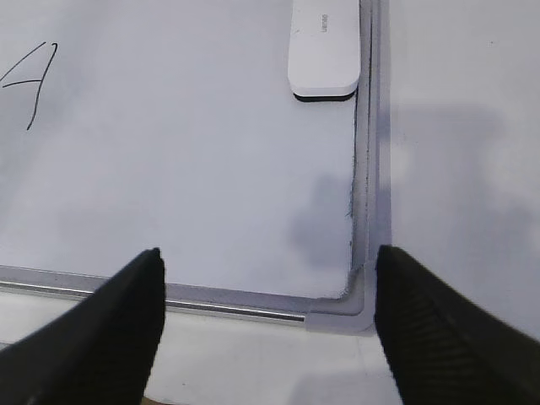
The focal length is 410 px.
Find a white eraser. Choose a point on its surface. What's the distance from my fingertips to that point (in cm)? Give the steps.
Where the fingertips would meet: at (268, 273), depth ≈ 12.1 cm
White eraser: at (325, 27), depth ≈ 37.3 cm
Forward = object depth − fingertip depth = 37.3 − 12.1 = 25.2 cm
Right of the fingertips ≈ 4.9 cm
Down from the fingertips ≈ -16.9 cm
Total distance = √(forward² + right² + down²) = √(25.2² + 4.9² + (-16.9)²) = 30.7 cm
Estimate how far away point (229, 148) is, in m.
0.36
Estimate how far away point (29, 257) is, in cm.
33.2
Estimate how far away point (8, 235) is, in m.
0.34
